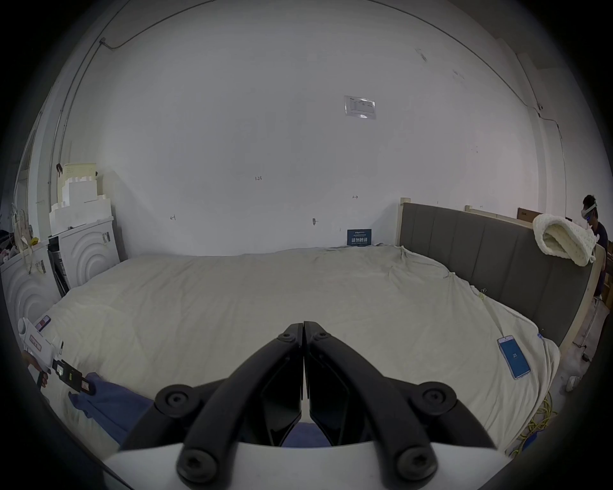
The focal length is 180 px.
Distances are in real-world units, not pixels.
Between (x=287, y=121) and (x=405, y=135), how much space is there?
838mm

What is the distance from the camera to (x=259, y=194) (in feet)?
3.466

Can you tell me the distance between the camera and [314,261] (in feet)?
3.006

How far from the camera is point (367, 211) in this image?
1156mm

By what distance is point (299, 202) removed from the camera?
109.7cm

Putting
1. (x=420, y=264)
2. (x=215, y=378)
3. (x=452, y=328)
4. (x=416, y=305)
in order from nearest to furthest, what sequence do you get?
(x=215, y=378), (x=452, y=328), (x=416, y=305), (x=420, y=264)

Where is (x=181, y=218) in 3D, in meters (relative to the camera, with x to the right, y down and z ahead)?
(-0.850, -0.182, 1.030)

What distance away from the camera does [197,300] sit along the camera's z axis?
0.562 m

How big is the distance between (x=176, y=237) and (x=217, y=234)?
334 millimetres

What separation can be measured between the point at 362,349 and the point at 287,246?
862 millimetres

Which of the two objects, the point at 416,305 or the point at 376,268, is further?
the point at 376,268

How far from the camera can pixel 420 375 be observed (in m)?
0.272

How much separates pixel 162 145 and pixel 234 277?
1.085m

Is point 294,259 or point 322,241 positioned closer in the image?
point 294,259

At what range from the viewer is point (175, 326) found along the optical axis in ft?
1.355

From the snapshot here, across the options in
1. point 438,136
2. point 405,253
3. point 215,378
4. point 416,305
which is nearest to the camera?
point 215,378

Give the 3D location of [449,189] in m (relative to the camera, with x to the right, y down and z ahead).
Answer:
(1.183, -0.463, 1.164)

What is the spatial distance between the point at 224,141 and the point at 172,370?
3.808 feet

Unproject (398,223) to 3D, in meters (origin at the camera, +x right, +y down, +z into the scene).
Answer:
(0.623, -0.150, 1.125)

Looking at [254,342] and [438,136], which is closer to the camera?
[254,342]

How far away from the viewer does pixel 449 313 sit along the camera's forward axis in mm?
427

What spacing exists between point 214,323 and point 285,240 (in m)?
0.755

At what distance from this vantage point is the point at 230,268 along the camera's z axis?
0.863 meters
